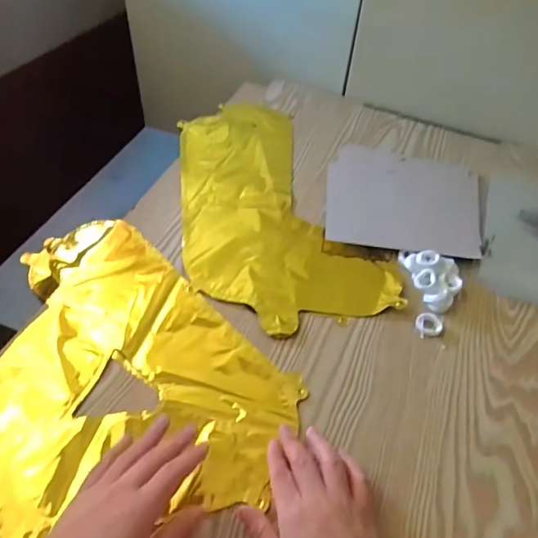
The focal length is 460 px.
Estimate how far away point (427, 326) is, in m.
0.50
